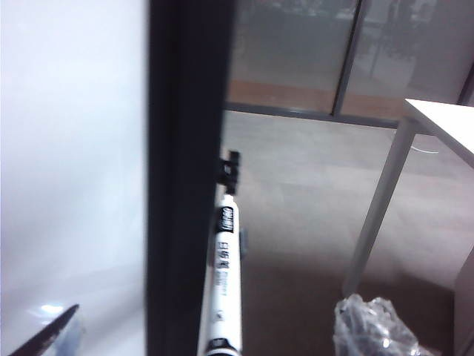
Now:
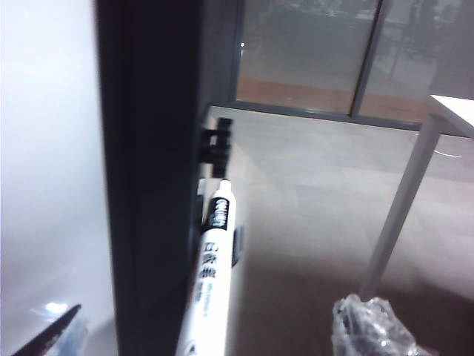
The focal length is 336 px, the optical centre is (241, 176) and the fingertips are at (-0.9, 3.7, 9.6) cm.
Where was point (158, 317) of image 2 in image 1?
[183, 299]
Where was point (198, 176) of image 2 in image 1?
[216, 194]
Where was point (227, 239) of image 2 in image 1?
[235, 239]
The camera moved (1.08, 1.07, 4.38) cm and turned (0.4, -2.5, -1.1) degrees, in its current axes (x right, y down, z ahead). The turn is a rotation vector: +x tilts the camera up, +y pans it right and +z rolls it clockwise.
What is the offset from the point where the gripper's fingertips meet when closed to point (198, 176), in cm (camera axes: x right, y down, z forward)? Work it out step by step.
Match in image 1: (216, 194)
Lens distortion: small
Without the rotation = (216, 194) rotated by (-0.4, 2.5, 1.1) degrees = (230, 196)
Shift in x = 230 − 198 = 32 px
Pixels from centre = 230 − 241 = -11 px
Depth = (focal length × move right − pixels from centre × move ahead) / shift = (336 × 1.08 − (-11) × 4.38) / 32 = (362.88 − (-48.18)) / 32 = 411.06 / 32 = 12.8 cm
Right of the camera = (x − centre x) × depth / focal length = (198 − 241) × 12.8 / 336 = -1.6 cm
Down from the camera = (y − centre y) × depth / focal length = (176 − 176) × 12.8 / 336 = 0.0 cm
From the fingertips = (right, down, depth) − fingertips = (-1.6, 0.0, 12.8) − (-0.9, 3.7, 9.6) = (-0.7, -3.7, 3.2) cm
Would closing now pinch that exact spot? no
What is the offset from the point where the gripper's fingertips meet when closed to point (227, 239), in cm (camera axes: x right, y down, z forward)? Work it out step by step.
Match in image 1: (235, 239)
Lens distortion: small
Without the rotation = (235, 239) rotated by (-0.4, 2.5, 1.1) degrees = (248, 241)
Shift in x = 248 − 227 = 21 px
Pixels from centre = 248 − 241 = 7 px
Depth = (focal length × move right − pixels from centre × move ahead) / shift = (336 × 1.08 − 7 × 4.38) / 21 = (362.88 − 30.66) / 21 = 332.22 / 21 = 15.8 cm
Right of the camera = (x − centre x) × depth / focal length = (227 − 241) × 15.8 / 336 = -0.7 cm
Down from the camera = (y − centre y) × depth / focal length = (239 − 176) × 15.8 / 336 = 3.0 cm
From the fingertips = (right, down, depth) − fingertips = (-0.7, 3.0, 15.8) − (-0.9, 3.7, 9.6) = (0.2, -0.7, 6.2) cm
Would closing now pinch that exact spot? no
